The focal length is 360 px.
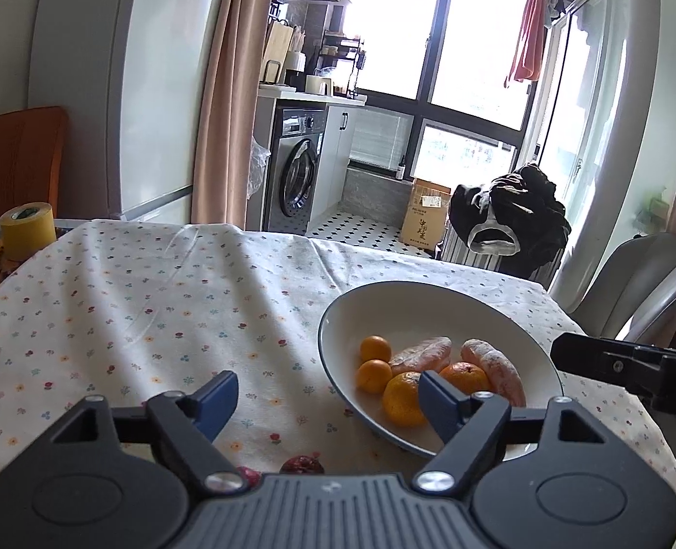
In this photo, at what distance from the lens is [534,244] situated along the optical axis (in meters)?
1.06

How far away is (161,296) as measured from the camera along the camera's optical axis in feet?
1.04

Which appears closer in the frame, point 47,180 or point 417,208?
point 47,180

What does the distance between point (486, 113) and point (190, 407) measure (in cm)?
281.6

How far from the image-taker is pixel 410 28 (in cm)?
226.7

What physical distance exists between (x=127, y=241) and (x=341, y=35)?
268.3cm

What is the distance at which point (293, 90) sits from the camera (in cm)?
150.2

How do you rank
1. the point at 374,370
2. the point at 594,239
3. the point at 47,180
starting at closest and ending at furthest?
the point at 374,370
the point at 47,180
the point at 594,239

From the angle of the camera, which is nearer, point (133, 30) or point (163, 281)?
point (163, 281)

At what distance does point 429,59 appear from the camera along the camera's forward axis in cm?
229.6

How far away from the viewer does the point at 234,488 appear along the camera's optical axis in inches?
2.16

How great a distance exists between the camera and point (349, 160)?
273.5 centimetres

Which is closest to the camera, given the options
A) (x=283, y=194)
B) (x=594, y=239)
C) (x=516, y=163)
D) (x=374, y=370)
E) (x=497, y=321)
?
(x=374, y=370)

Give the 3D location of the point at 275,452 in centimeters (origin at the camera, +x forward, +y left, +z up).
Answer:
(20.1, 3.8, -11.0)

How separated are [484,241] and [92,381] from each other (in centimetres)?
117.8

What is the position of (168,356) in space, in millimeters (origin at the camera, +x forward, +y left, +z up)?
(252, 131, -62)

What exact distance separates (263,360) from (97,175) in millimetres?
835

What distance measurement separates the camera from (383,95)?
2545mm

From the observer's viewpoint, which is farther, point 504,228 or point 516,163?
point 516,163

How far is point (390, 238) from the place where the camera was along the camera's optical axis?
8.401 feet

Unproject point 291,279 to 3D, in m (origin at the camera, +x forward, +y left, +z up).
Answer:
(0.391, 0.051, -0.006)

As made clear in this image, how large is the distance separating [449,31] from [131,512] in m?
2.93

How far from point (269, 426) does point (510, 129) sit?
2739 mm
